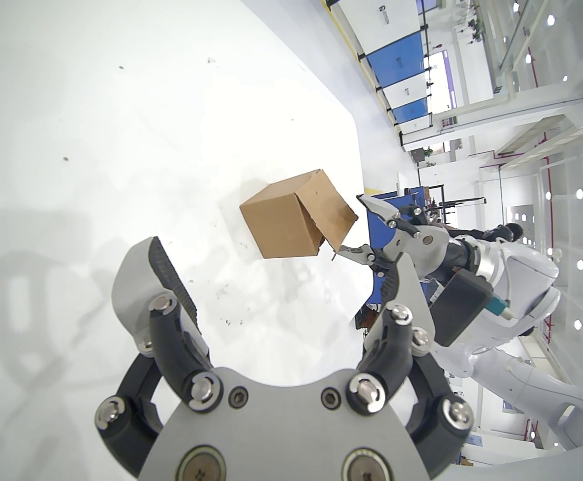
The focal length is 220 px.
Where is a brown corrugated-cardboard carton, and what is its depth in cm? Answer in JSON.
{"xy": [290, 217], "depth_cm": 24.2}
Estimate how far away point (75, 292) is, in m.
0.138
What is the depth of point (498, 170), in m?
4.913
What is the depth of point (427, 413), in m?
0.064
